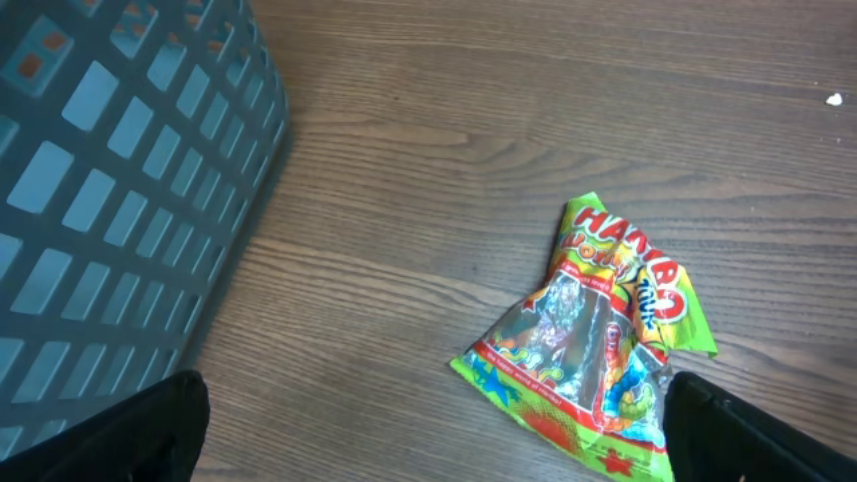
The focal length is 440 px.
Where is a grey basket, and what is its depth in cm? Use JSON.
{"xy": [143, 111], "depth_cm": 19.8}
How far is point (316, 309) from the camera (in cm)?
32.8
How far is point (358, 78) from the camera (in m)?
0.390
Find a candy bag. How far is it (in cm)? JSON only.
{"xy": [567, 363], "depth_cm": 26.7}
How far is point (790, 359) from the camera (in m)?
0.287
